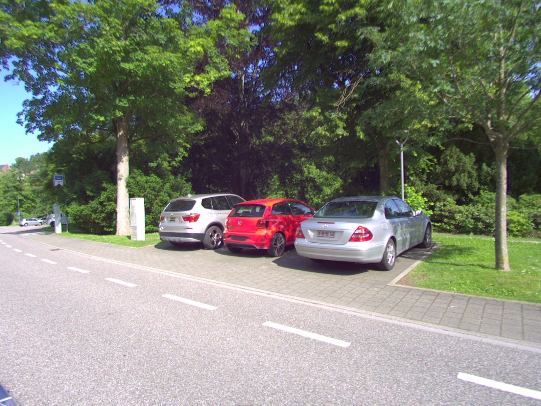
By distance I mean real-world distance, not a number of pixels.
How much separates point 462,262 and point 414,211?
1.55m

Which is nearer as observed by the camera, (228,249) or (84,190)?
(228,249)

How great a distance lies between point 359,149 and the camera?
1707 cm

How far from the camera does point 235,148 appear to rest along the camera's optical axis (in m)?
35.1

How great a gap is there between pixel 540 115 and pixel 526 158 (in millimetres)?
13381

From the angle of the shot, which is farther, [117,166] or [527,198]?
[117,166]

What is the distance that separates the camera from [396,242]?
22.9 feet

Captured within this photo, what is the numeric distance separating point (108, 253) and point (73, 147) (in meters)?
15.4

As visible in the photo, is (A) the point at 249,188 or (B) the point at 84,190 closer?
(B) the point at 84,190

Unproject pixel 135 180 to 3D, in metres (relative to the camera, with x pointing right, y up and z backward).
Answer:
(-7.13, 1.13, -17.29)

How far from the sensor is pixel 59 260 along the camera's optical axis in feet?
30.4

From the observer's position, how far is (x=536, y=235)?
1410cm

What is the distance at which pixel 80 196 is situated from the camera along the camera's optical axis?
1823cm

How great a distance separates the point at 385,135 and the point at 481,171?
18.5 ft

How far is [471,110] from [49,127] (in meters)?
18.9

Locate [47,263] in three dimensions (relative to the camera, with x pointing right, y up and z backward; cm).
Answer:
(-618, -162, -888)

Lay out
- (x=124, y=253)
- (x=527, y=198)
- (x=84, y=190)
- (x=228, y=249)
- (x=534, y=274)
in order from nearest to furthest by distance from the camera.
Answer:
(x=534, y=274) < (x=228, y=249) < (x=124, y=253) < (x=527, y=198) < (x=84, y=190)

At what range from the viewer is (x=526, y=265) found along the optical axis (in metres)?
6.69

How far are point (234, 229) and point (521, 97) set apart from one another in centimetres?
624

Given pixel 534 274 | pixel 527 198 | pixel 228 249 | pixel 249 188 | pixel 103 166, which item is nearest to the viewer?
pixel 534 274

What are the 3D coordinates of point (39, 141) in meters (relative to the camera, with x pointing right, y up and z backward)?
(-14.55, 3.77, -20.18)

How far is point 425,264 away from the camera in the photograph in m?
7.29

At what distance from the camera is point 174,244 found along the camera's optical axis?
10.8 m
